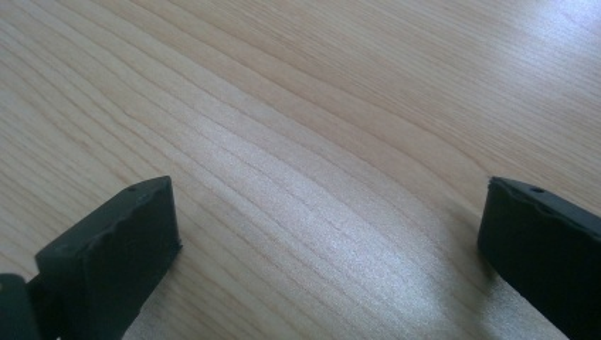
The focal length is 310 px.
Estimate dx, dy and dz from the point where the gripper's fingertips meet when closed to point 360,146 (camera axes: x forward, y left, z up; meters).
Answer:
(0.001, -0.014, 0.017)

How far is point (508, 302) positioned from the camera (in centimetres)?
9.1

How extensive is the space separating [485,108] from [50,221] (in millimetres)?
163

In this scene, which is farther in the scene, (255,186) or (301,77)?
(301,77)

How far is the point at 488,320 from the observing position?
0.089m

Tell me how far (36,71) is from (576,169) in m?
0.215

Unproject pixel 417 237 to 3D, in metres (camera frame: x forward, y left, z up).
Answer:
(0.099, -0.038, -0.021)

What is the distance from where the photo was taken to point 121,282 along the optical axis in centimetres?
6.2

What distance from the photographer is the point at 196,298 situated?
9.1cm

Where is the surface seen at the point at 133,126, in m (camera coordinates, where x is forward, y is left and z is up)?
(0.116, 0.063, 0.017)

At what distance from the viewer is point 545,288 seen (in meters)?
0.068

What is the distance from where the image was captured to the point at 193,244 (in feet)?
0.321

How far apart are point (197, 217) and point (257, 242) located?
0.072 ft

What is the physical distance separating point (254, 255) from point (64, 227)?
2.51 inches

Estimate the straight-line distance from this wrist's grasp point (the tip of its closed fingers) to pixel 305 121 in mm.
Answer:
28

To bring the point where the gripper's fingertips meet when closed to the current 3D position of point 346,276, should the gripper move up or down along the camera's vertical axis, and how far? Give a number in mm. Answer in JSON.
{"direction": "down", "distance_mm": 24}

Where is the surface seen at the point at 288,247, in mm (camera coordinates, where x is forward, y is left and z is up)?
(98, 3, -24)

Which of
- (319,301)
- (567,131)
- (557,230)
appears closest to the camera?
(557,230)

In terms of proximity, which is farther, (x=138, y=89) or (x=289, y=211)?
(x=138, y=89)

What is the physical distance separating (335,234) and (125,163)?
0.078 meters

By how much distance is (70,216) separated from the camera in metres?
0.102

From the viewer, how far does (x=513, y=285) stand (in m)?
0.075

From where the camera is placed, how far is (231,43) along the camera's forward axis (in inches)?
5.33

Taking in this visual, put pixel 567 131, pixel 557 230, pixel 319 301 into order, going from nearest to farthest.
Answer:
pixel 557 230 < pixel 319 301 < pixel 567 131

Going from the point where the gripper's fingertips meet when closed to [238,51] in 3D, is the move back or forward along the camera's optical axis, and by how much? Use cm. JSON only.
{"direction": "forward", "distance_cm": 2.1}

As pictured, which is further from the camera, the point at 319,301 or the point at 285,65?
the point at 285,65
